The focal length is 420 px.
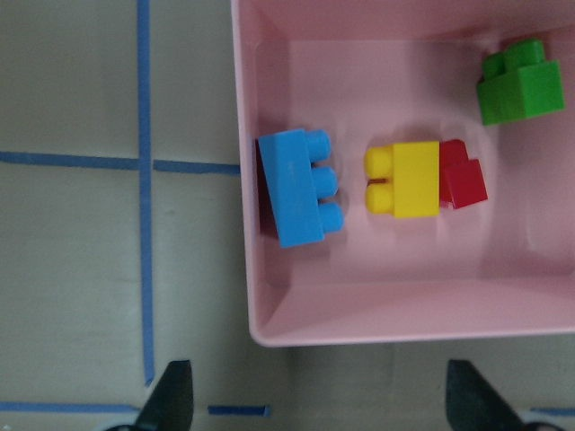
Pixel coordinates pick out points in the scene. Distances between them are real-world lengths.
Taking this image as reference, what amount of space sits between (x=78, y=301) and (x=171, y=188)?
0.137 metres

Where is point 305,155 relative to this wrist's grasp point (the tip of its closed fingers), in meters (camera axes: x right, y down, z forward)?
(0.000, -0.108, 0.180)

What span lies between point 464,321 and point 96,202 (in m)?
0.319

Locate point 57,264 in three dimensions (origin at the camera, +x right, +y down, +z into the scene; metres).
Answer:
(-0.210, 0.043, 0.377)

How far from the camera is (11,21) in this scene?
34.2 centimetres

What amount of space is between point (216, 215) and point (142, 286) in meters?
0.096

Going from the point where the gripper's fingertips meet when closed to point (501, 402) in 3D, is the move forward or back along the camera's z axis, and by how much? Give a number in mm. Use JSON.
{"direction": "back", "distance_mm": 46}

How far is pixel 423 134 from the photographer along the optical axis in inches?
14.74

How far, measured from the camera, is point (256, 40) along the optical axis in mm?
346

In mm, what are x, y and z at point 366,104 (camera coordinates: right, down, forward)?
(67, -99, 368)

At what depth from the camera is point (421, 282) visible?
15.47 inches

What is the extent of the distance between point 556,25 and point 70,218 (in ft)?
1.457

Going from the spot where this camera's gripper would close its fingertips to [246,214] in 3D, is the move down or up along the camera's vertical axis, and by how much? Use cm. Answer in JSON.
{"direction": "up", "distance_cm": 5.9}

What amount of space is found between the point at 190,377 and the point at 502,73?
0.338 meters

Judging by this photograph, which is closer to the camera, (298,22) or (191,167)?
(298,22)

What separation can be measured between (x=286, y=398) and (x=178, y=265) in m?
0.169

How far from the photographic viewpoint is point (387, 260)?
1.280 feet

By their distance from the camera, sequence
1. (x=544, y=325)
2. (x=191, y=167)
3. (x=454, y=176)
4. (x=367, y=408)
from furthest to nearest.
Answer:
(x=367, y=408), (x=191, y=167), (x=454, y=176), (x=544, y=325)

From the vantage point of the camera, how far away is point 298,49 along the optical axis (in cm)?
35.7

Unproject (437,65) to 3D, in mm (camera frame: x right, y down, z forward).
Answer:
(130, -133, 366)

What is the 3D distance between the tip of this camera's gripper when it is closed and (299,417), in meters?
0.293

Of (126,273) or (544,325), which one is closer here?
(544,325)

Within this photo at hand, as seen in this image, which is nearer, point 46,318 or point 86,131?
point 86,131

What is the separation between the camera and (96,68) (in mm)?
352

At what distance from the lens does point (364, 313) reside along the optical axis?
32.5 centimetres

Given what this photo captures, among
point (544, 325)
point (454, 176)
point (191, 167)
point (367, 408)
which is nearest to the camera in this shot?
point (544, 325)

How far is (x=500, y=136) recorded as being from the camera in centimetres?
37.8
